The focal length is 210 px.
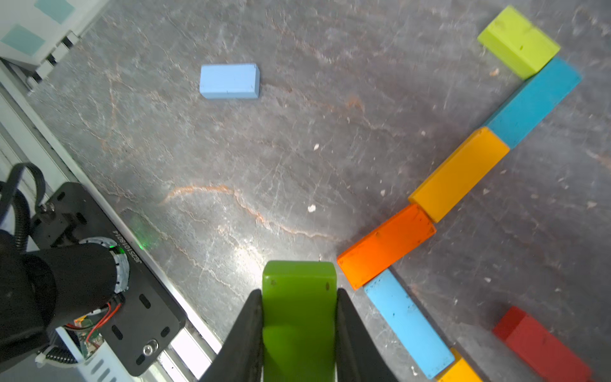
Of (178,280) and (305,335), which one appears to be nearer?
(305,335)

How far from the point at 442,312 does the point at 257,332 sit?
19.7cm

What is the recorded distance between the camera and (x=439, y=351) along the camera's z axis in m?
0.18

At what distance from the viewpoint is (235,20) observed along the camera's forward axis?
0.25 metres

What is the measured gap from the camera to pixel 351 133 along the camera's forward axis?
0.22m

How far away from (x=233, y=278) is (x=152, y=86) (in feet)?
0.73

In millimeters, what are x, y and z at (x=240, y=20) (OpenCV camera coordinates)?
(-68, -177, 246)

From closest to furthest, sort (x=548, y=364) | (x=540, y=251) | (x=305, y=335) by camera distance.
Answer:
(x=305, y=335) < (x=548, y=364) < (x=540, y=251)

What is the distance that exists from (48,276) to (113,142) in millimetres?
147

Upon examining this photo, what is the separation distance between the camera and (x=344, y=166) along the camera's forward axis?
21.8cm

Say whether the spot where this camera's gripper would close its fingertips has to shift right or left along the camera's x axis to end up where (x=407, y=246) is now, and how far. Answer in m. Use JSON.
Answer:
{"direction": "right", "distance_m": 0.097}

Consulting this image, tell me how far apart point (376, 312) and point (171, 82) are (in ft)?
1.04

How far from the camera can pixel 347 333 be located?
7.0 centimetres

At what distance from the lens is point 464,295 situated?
0.650ft

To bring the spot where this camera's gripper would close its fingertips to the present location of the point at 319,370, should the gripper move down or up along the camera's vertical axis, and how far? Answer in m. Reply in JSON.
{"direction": "down", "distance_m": 0.018}

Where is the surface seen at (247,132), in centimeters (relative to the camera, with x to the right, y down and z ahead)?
(-5.7, -5.3, 23.2)

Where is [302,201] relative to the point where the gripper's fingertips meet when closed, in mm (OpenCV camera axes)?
(1, -35, 124)

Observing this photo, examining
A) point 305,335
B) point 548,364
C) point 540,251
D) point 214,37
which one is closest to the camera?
point 305,335

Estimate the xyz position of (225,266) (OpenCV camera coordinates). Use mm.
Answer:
(-77, 78, 220)

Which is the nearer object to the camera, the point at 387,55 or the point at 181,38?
the point at 387,55

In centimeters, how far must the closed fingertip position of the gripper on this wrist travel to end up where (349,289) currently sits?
13.0

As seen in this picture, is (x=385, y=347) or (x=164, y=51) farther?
(x=164, y=51)

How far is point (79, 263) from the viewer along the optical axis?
0.18 meters

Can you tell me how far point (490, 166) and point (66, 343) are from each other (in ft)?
1.47

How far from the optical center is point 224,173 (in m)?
0.23

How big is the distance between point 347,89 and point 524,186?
0.626ft

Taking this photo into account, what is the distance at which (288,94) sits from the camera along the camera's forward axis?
0.23 m
